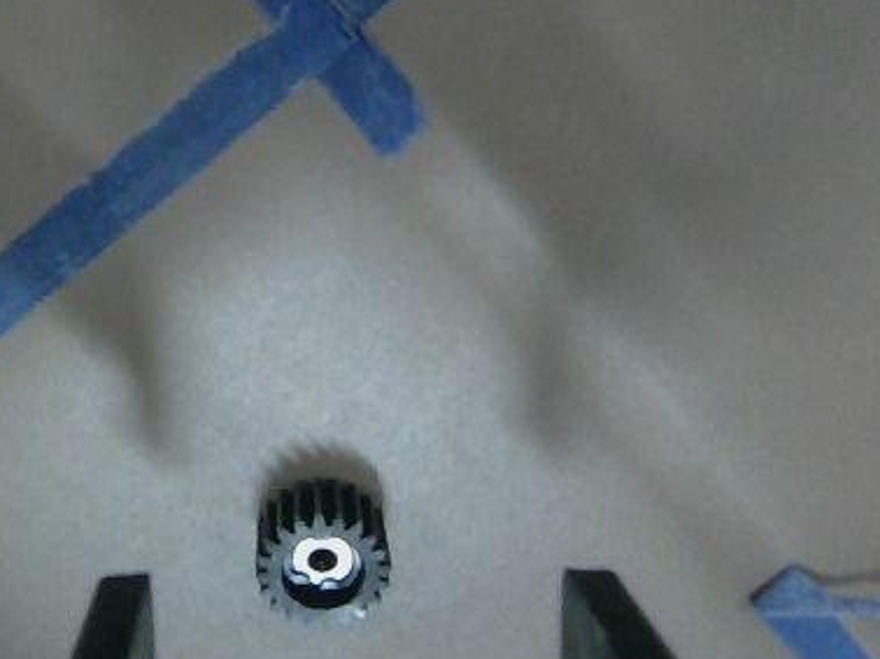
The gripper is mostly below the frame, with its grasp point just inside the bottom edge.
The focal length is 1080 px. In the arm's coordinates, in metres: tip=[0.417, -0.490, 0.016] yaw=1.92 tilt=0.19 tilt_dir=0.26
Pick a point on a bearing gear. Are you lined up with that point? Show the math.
Bearing gear: pixel (327, 555)
Where the gripper would land: (351, 574)
Offset right in the picture: about -0.004 m
Offset up in the picture: about 0.003 m
Picture right, in the arm's axes = (cos(yaw), sin(yaw)) = (cos(1.92), sin(1.92)) = (-0.342, 0.940)
Picture up, in the arm's axes = (-sin(yaw), cos(yaw)) = (-0.940, -0.342)
Move = offset right * picture right + offset up * picture up = -0.004 * (-0.342, 0.940) + 0.003 * (-0.940, -0.342) = (-0.001, -0.005) m
Target = tip + move = (0.417, -0.490) + (-0.001, -0.005) = (0.416, -0.495) m
Distance to move = sqrt((-0.001)^2 + (-0.005)^2) = 0.005 m
Lined up (within 0.02 m)? 0.005 < 0.02, so yes
